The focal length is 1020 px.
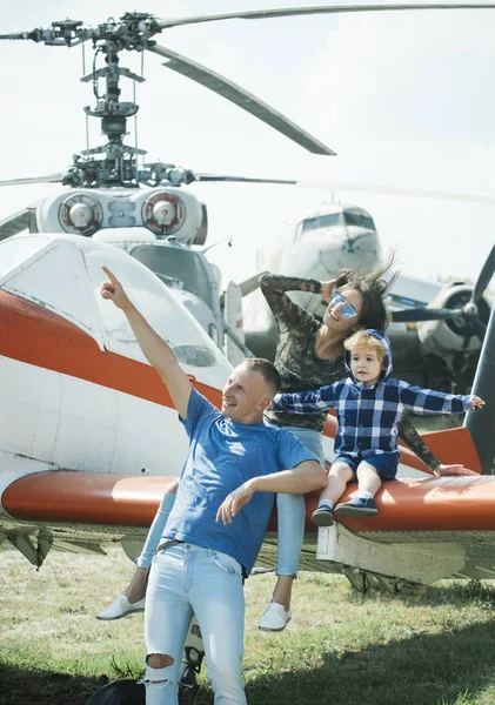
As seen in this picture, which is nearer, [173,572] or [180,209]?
[173,572]

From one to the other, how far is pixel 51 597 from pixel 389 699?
3.26m

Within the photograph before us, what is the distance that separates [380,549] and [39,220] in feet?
34.3

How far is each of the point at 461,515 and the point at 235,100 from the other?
10.2 m

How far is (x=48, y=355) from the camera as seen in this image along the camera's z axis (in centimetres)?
491

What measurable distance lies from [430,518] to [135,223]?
35.1 ft

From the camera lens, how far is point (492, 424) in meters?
7.17

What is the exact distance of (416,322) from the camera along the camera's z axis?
22453 millimetres

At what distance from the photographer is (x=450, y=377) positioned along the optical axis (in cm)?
2327

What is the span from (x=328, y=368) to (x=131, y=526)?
111cm

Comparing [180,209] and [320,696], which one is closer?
[320,696]

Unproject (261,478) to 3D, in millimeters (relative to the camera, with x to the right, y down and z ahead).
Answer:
(48, 434, 3492)

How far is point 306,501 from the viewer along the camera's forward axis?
395cm

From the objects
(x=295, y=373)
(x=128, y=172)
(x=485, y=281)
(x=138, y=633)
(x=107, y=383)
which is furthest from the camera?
(x=485, y=281)

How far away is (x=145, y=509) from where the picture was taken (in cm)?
435

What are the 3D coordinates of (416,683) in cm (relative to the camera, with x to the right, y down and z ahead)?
(90, 177, 543)

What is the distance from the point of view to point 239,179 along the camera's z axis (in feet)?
53.6

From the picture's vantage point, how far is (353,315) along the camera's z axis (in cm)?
419

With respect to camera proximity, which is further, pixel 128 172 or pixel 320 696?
pixel 128 172

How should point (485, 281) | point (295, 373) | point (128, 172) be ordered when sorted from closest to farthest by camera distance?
point (295, 373) → point (128, 172) → point (485, 281)

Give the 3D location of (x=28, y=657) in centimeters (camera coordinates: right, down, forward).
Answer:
(-129, 179, 598)

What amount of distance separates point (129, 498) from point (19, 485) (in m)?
0.63

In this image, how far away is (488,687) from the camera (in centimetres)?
518
